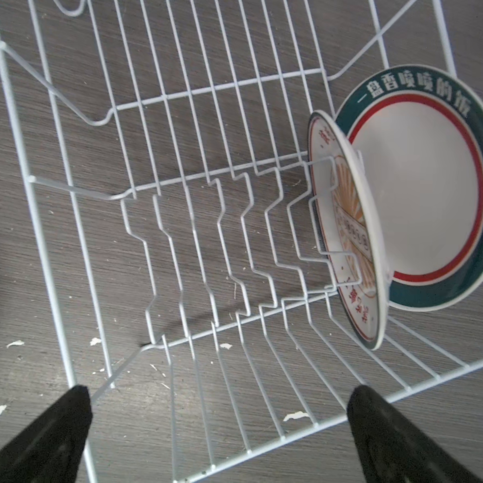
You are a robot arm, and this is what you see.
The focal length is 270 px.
Is there more horizontal room between the plate at (420,126) and the left edge of the photo than between it and the right edge?
Yes
Should the camera swing right or left to bring the plate at (420,126) toward the centre of the view?
Right
